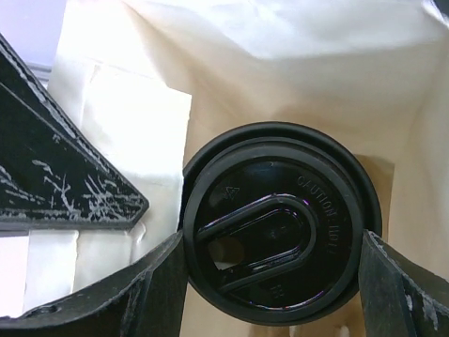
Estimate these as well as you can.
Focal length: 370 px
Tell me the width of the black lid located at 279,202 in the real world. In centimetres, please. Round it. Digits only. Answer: 7
